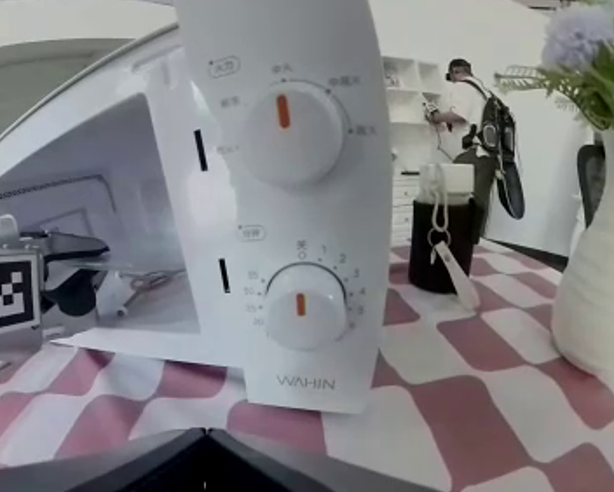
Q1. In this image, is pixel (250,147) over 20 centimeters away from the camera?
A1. Nope

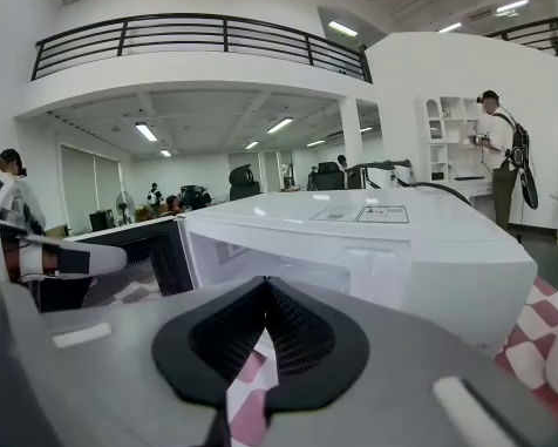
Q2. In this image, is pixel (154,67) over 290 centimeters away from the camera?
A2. Nope

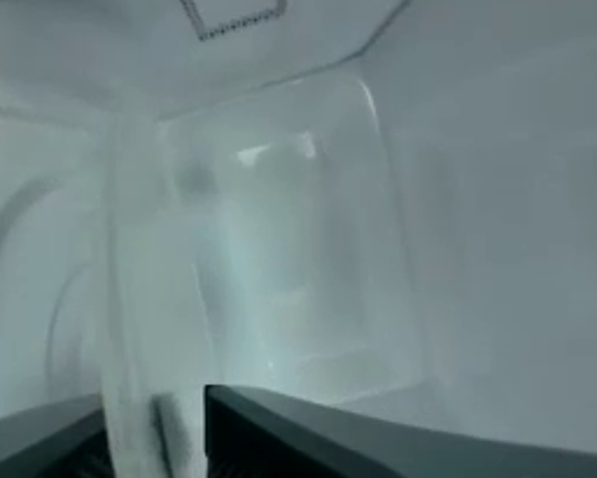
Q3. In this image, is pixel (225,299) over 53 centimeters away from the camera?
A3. Nope

